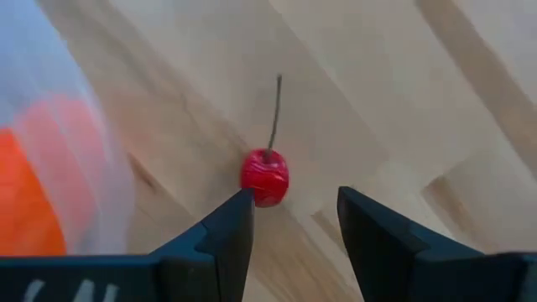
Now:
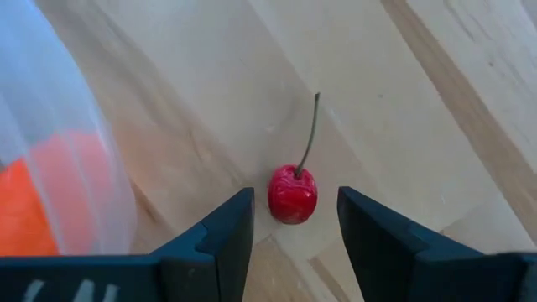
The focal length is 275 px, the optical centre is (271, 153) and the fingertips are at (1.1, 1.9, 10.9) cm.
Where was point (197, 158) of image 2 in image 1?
[192, 124]
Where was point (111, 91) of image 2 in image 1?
[98, 61]
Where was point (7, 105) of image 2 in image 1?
out of view
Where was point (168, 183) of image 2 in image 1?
[164, 151]
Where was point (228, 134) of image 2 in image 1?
[222, 99]
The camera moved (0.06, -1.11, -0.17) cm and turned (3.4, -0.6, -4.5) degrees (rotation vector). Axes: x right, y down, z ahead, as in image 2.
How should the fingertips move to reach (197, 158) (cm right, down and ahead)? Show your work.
Match in image 1: (192, 124)
Lens distortion: small
With the camera's turn undone = (192, 124) rotated by (-3.4, 0.6, 4.5) degrees = (197, 135)
Disparity in y = 135 - 158 = -23 px
Pixels from centre = 135 - 153 = -18 px
Depth = (focal length × move down - pixels from centre × move ahead) / disparity = (275 × (-1.11) - (-18) × (-0.17)) / (-23) = (-305.25 - 3.06) / (-23) = -308.31 / (-23) = 13.4 cm
Right of the camera = (x - centre x) × depth / focal length = (197 - 271) × 13.4 / 275 = -3.6 cm
Down from the camera = (y - centre y) × depth / focal length = (158 - 153) × 13.4 / 275 = 0.2 cm
Offset = (right, down, depth) - fingertips = (-3.6, 0.2, 13.4) - (1.1, 1.9, 10.9) = (-4.7, -1.7, 2.5) cm
Is that point where the fingertips would close? no
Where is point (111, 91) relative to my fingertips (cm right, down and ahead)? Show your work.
Match in image 1: (98, 61)
Lens distortion: small
With the camera's turn undone = (98, 61) rotated by (-3.4, 0.6, 4.5) degrees = (112, 67)
Disparity in y = 67 - 91 = -24 px
Pixels from centre = 67 - 153 = -86 px
Depth = (focal length × move down - pixels from centre × move ahead) / disparity = (275 × (-1.11) - (-86) × (-0.17)) / (-24) = (-305.25 - 14.62) / (-24) = -319.87 / (-24) = 13.3 cm
Right of the camera ≈ -7.9 cm
Down from the camera ≈ -3.0 cm
Offset = (right, down, depth) - fingertips = (-7.9, -3.0, 13.3) - (1.1, 1.9, 10.9) = (-9.0, -4.9, 2.4) cm
Is that point where the fingertips would close? no
